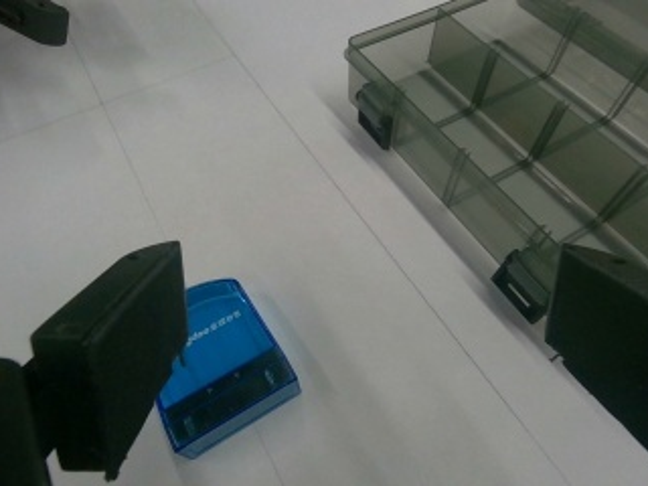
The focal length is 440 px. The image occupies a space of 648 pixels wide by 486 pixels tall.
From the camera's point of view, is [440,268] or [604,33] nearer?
[440,268]

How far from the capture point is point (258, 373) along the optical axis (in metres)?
0.167

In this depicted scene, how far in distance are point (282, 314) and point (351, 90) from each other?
0.141 m

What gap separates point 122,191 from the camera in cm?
24.1

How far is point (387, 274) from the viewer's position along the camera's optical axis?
21.2 cm

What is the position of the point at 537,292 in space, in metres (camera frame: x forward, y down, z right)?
(0.178, 0.020, 0.087)

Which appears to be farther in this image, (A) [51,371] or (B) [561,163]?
(B) [561,163]

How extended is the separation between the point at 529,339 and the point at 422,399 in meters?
0.056

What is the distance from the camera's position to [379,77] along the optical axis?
22.4cm

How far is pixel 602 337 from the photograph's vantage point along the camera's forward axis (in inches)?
3.16

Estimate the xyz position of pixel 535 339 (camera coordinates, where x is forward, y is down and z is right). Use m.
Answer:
(0.193, 0.042, 0.093)

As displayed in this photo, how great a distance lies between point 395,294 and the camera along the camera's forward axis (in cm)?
20.6

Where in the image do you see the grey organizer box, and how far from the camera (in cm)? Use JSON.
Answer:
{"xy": [553, 142], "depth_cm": 22.4}

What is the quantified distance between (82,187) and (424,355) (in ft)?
0.659

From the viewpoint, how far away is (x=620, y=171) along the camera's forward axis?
199 millimetres

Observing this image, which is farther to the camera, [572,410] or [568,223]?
[568,223]

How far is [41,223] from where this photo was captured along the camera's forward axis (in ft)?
0.756

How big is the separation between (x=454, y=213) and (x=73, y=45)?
28.5 cm
